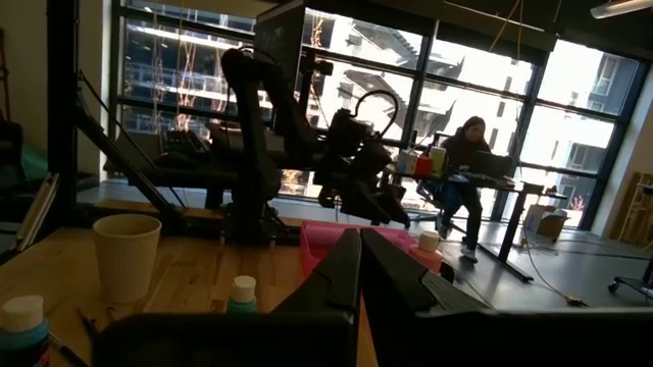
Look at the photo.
1. How do I get my jaws over to the white cap at pixel (23,307)? Need all three directions. Measure in centimetres. A rough figure will do.
28 cm to the left / 15 cm down / 14 cm forward
